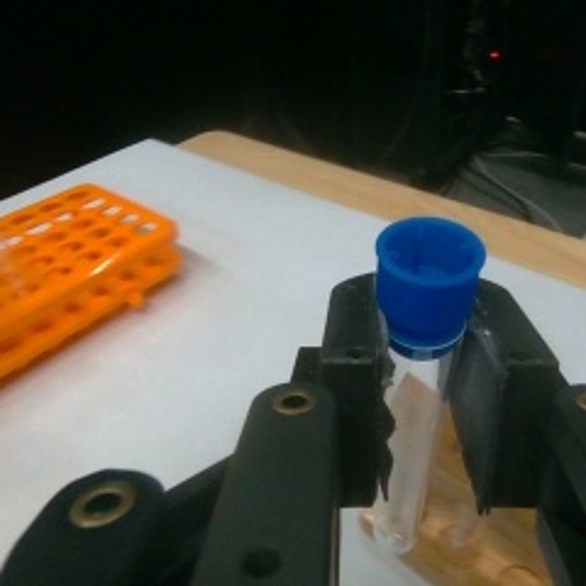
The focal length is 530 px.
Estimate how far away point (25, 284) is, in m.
0.335
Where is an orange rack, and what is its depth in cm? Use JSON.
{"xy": [72, 262], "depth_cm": 35.3}
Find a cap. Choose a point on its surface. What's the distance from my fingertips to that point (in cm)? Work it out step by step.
Where the fingertips would meet: pixel (404, 333), depth ≈ 11.2 cm
Cap: pixel (430, 250), depth ≈ 7.1 cm
Forward = object depth - fingertip depth = 7.1 - 11.2 = -4.1 cm
Right of the fingertips ≈ 0.0 cm
Down from the fingertips ≈ -1.4 cm
Total distance = √(forward² + right² + down²) = √((-4.1)² + 0.0² + (-1.4)²) = 4.3 cm
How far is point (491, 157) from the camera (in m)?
1.971
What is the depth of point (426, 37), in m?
1.386
